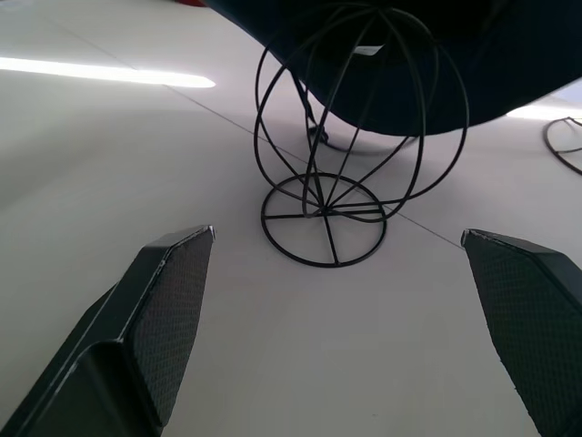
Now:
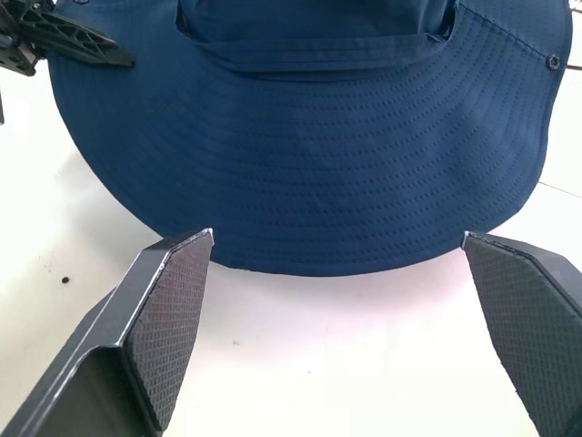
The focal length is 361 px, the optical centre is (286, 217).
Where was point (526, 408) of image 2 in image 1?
on the gripper
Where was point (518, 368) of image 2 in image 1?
on the gripper
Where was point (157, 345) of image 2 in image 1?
on the gripper
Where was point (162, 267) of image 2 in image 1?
on the gripper
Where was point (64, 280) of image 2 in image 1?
hidden
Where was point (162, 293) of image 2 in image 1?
on the gripper
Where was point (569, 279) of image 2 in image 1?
on the gripper
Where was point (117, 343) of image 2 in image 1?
on the gripper
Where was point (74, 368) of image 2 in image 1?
on the gripper
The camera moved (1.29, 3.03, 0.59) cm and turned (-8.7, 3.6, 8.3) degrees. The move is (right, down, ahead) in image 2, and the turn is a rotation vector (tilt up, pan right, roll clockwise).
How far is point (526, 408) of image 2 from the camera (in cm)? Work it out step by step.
Same point in image 1: it moves with the camera, so can't triangulate
Estimated depth ≈ 7.3 cm
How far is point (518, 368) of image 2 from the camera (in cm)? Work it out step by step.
Same point in image 1: it moves with the camera, so can't triangulate
Estimated depth ≈ 7.6 cm
